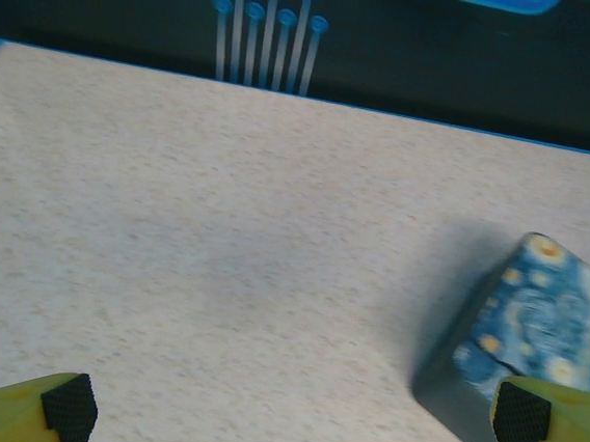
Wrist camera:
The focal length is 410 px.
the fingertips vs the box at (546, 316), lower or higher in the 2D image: lower
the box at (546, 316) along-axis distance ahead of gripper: 188 mm
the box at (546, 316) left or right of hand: right
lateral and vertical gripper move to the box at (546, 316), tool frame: 198 mm to the right, then 115 mm down
